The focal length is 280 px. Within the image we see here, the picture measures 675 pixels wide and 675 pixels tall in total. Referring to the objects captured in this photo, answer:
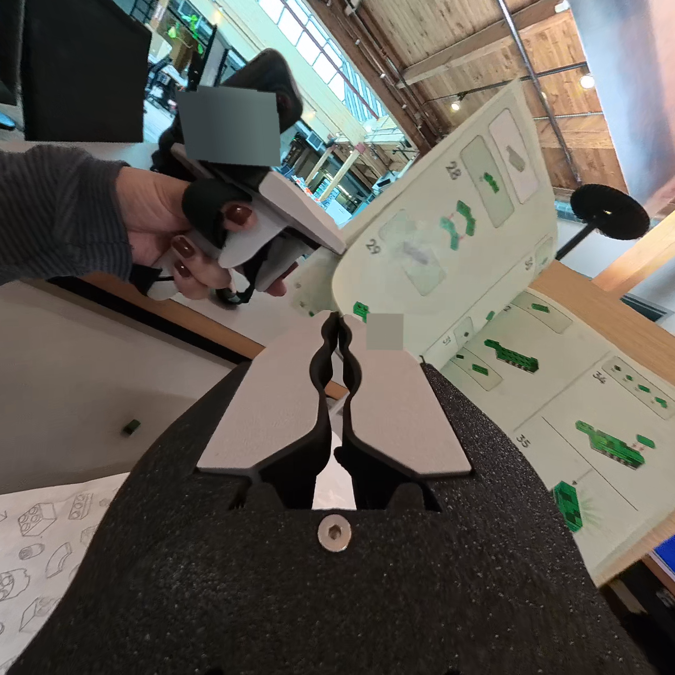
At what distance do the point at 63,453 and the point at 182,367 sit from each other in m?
0.153

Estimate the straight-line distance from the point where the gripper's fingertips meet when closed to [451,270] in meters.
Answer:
0.098

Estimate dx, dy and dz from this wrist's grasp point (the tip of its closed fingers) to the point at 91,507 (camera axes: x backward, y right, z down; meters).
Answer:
(-0.056, -0.173, 0.129)

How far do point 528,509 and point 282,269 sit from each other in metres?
0.177

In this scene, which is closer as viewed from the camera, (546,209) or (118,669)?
(118,669)

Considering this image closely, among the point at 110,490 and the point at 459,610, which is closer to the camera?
the point at 459,610

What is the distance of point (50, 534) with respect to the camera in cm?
17.6

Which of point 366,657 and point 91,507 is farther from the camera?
point 91,507

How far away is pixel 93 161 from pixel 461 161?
219 mm

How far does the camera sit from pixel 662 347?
234mm

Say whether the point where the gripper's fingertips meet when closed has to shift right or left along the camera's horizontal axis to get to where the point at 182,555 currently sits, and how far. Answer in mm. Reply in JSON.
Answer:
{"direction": "left", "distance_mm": 25}

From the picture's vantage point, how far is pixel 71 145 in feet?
1.773

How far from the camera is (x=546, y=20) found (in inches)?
92.24

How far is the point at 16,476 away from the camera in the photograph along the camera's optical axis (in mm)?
193

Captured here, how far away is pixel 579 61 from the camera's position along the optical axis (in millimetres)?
2709

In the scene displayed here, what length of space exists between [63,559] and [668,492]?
1.337 ft

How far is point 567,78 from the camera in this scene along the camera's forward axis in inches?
115.75

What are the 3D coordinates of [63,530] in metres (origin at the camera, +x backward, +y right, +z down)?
(-0.180, -0.174, 0.123)

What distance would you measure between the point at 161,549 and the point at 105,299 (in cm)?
41.7

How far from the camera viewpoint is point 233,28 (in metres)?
4.568

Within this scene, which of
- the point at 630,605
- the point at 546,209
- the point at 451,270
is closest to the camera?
the point at 451,270

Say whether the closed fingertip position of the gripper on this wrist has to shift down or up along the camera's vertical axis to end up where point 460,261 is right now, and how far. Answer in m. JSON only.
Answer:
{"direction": "up", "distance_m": 0.042}

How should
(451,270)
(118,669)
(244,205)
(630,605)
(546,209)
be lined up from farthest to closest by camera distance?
(630,605), (546,209), (451,270), (244,205), (118,669)

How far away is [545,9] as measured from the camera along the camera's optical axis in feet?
7.879

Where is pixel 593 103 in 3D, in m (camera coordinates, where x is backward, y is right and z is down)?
(-2.954, 2.667, -2.440)

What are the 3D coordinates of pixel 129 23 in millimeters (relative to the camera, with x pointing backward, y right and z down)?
(-630, -463, -699)

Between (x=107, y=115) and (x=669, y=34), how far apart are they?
8.707ft
